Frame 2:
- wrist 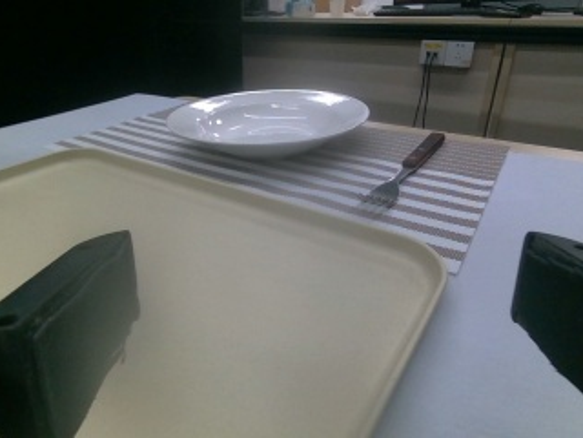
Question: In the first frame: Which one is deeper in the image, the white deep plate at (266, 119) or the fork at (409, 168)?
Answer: white deep plate

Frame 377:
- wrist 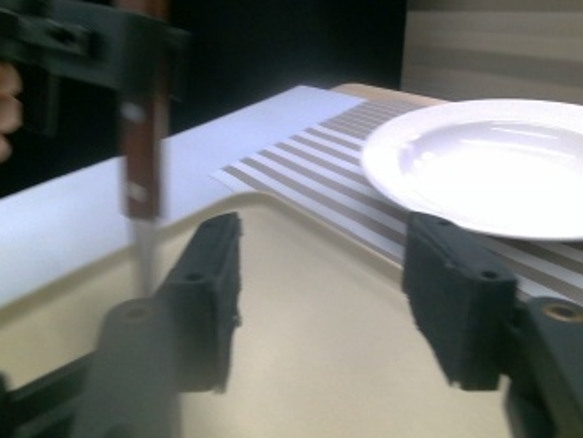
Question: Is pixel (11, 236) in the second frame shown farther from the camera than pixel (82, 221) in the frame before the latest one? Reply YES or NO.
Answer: YES

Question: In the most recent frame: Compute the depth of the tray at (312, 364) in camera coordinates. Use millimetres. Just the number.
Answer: 202

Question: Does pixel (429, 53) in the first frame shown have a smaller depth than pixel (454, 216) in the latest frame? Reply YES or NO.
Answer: NO

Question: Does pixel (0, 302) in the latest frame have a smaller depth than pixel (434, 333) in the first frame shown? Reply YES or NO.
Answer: NO

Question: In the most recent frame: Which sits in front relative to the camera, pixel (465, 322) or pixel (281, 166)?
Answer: pixel (465, 322)

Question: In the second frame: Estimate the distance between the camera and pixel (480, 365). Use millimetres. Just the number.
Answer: 74

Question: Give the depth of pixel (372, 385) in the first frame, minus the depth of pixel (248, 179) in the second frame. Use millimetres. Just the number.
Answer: -219

